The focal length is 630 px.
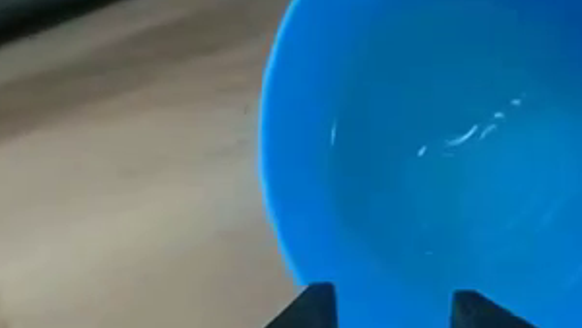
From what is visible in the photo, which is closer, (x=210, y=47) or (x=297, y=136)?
(x=297, y=136)

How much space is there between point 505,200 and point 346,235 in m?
0.047

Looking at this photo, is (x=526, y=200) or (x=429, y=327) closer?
(x=429, y=327)

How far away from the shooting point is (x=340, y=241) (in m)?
0.166

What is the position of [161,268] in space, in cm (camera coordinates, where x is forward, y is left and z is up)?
(17.2, 3.4, -2.9)

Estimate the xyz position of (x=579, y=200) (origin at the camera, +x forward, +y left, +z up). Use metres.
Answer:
(0.173, -0.083, -0.010)

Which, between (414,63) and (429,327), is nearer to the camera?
(429,327)

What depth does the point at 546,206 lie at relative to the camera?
0.571 ft

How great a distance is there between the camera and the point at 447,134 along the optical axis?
17.3 centimetres

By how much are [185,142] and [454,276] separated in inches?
3.25

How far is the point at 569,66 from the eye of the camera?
6.70 inches

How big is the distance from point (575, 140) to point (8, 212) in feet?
0.516

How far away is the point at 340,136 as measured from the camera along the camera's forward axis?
174 millimetres

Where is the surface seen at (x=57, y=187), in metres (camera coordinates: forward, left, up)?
(0.173, 0.062, -0.007)

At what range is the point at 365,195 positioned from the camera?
6.75 inches

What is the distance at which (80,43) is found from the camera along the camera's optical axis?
0.176 m

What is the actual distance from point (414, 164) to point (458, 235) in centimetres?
2.4

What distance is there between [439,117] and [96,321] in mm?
108

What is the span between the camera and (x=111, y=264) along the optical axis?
0.172 m

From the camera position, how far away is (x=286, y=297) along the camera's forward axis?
172mm

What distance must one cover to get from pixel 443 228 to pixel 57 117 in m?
0.109
